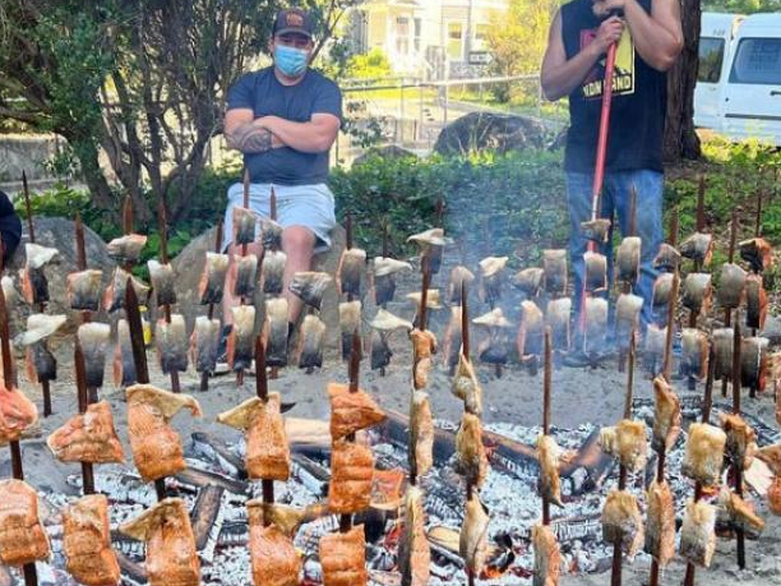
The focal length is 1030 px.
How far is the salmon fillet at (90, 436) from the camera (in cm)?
212.7
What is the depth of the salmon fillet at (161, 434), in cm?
211.3
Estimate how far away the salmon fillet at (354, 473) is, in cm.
219.9
